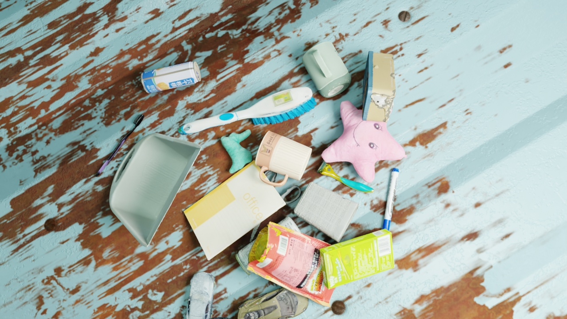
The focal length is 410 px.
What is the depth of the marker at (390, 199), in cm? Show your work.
Edges: (395, 167), (385, 229)
Physical size across the view ≈ 13.8 cm
Size in pixels = √((395 - 385)² + (229 - 167)²) = 63 px
Depth = focal length · physical size / size in pixels = 410 · 13.8 / 63 = 89.8 cm
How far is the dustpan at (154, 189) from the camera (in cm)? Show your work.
Edges: (194, 142), (139, 243)
Physical size across the view ≈ 24.9 cm
Size in pixels = √((194 - 139)² + (243 - 142)²) = 115 px
Depth = focal length · physical size / size in pixels = 410 · 24.9 / 115 = 88.8 cm
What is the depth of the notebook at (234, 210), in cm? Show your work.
Edges: (199, 243), (275, 188)
Physical size across the view ≈ 21.2 cm
Size in pixels = √((275 - 199)² + (243 - 188)²) = 94 px
Depth = focal length · physical size / size in pixels = 410 · 21.2 / 94 = 92.5 cm
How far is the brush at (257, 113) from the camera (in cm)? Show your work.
Edges: (180, 134), (312, 93)
Physical size across the view ≈ 31.5 cm
Size in pixels = √((312 - 180)² + (134 - 93)²) = 138 px
Depth = focal length · physical size / size in pixels = 410 · 31.5 / 138 = 93.6 cm
